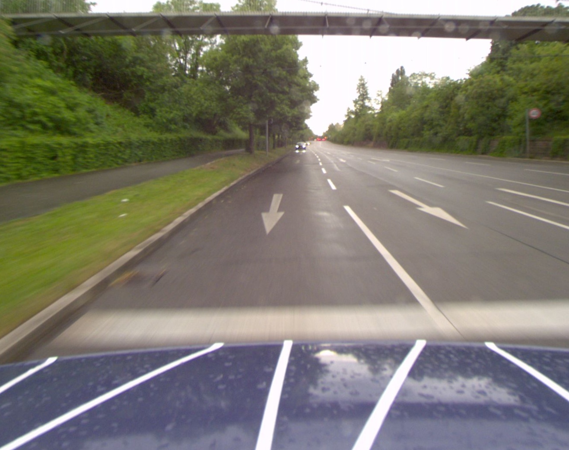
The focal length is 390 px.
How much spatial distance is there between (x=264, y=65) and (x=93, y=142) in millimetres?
13178

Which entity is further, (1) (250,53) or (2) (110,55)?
(2) (110,55)

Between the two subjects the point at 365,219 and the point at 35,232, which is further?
the point at 365,219

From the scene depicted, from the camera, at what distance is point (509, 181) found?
47.6ft

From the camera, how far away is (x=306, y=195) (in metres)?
12.3

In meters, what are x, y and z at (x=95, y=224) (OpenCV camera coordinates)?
(-3.55, -0.05, 7.56)

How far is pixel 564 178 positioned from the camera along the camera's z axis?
1514cm

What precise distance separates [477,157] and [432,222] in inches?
965

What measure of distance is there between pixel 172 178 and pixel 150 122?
1353 cm

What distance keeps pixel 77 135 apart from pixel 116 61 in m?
13.0

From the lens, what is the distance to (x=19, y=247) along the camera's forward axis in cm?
604

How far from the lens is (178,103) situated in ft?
94.9

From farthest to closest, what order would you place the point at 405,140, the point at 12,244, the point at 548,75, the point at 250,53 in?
the point at 405,140, the point at 548,75, the point at 250,53, the point at 12,244

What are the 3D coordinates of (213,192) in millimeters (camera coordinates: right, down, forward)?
(-2203, -1032, 12152)

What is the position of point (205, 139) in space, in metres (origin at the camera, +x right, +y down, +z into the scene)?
(-6.09, -6.50, 29.34)

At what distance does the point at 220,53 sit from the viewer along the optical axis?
23160mm

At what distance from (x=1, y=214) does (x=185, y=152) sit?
17.4 metres

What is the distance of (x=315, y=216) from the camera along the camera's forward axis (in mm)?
9065

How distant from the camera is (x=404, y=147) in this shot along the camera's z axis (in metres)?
49.3

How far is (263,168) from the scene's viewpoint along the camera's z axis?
2203cm

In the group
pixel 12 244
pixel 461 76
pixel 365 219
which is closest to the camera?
pixel 12 244

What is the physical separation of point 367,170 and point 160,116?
1333 centimetres

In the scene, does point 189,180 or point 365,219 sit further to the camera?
point 189,180
